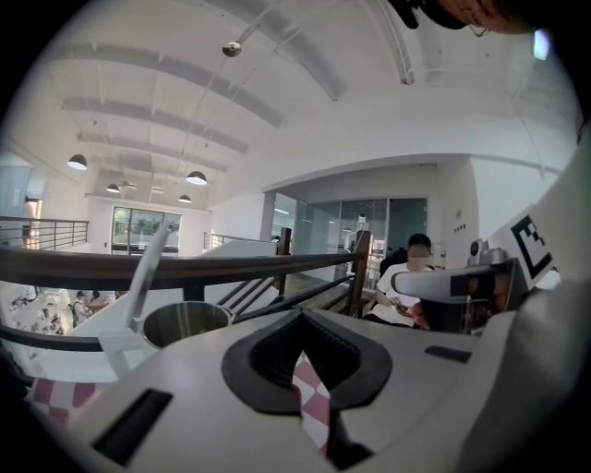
Input: Looking at this photo, what's the depth of point (x=230, y=171)?
[1] 4.33 m
[2] 14.90 m
[3] 8.03 m
[4] 27.65 m
Output: [1]
Input: Looking at this photo, what's the depth of point (x=288, y=127)?
[1] 1.64 m
[2] 5.33 m
[3] 2.43 m
[4] 3.60 m
Output: [3]
Input: Looking at this photo, what's the depth of point (x=215, y=249)?
[1] 1.66 m
[2] 1.18 m
Output: [1]
Input: Looking at this photo, what's the depth of point (x=279, y=203)?
[1] 6.64 m
[2] 4.24 m
Output: [2]
Input: Looking at this photo, what's the depth of point (x=228, y=305)?
[1] 1.80 m
[2] 0.84 m
[3] 3.86 m
Output: [1]
Input: Looking at this photo, what's the depth of point (x=266, y=248)?
[1] 1.55 m
[2] 2.33 m
Output: [2]
Input: What distance is point (x=396, y=188) from the camera at?
[1] 1.23 m
[2] 2.62 m
[3] 5.59 m
Output: [2]
Input: Between point (x=215, y=249) and point (x=279, y=203), what's the distance?
[1] 2.91 m
[2] 1.35 m
Output: [1]
